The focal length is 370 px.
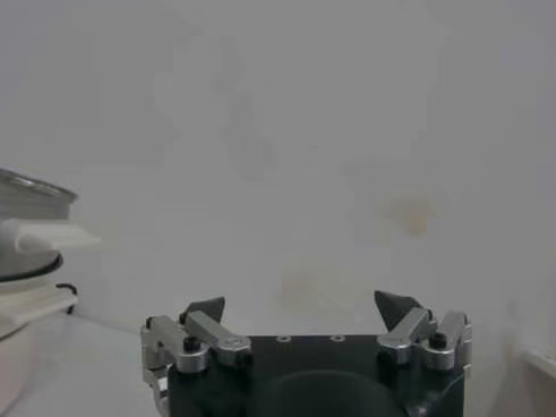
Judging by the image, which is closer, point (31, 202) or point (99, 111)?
point (31, 202)

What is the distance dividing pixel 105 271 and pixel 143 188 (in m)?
0.153

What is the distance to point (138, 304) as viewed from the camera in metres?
0.628

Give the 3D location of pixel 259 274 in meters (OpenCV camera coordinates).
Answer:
(-0.030, 0.111, 0.624)

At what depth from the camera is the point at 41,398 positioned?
1.312 feet

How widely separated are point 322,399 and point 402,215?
0.535 m

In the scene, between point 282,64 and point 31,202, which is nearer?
point 31,202

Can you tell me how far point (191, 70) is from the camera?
0.657 metres

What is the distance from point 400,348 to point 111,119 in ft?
2.137

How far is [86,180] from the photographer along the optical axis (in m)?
0.654

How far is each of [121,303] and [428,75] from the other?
0.643 m

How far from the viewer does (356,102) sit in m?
0.626

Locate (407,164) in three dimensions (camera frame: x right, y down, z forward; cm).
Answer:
(21.6, -7.3, 62.1)

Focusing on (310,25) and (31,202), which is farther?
(310,25)

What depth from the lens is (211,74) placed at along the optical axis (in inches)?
25.74

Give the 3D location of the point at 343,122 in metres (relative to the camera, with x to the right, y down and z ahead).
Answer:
(0.110, -0.143, 0.626)

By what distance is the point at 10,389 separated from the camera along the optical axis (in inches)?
13.72

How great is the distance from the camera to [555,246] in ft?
2.005

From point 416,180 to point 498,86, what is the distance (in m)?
0.212

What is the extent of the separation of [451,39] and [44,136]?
2.375 ft

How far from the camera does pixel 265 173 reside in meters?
0.629
